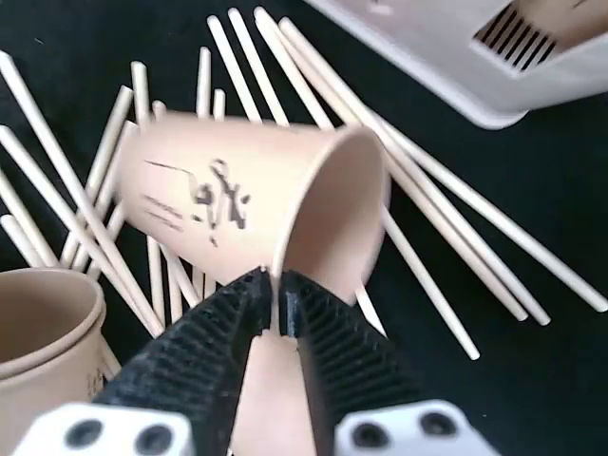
Operator: How much distance separates the camera from the spot at (289,74)?
Robot: Depth: 20.3 centimetres.
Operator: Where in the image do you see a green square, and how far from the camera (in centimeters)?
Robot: I don't see a green square.
Operator: distance from camera to the wooden chopsticks at (313,104)?
Robot: Depth: 20.6 centimetres.
